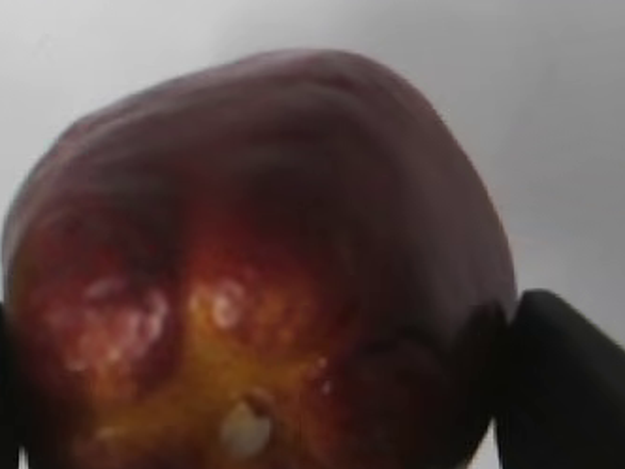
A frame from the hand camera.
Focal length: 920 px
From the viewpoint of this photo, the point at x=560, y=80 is 8.6 in away.
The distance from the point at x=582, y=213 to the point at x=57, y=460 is 6.4 in.
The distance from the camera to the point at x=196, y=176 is 3.9 in.
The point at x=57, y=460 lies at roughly 3.9 in from the camera.
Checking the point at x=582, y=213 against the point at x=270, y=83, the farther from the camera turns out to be the point at x=582, y=213.
